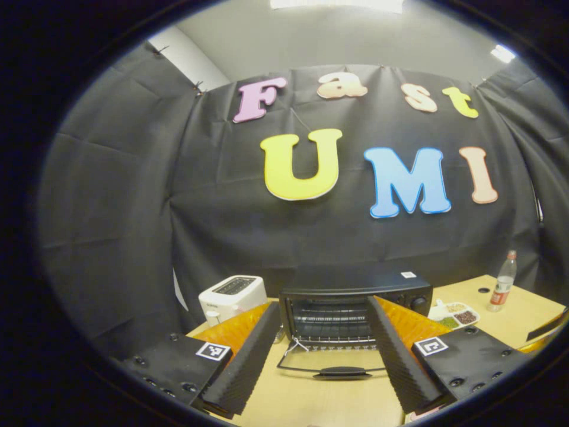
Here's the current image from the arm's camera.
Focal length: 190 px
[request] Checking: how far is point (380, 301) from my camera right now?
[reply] 12.0 cm.
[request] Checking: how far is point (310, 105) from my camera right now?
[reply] 79.1 cm.
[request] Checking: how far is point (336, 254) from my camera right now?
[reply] 67.7 cm.
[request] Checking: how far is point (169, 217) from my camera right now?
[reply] 81.1 cm.
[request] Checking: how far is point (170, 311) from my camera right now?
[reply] 65.8 cm.
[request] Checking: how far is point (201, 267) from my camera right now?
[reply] 82.3 cm.
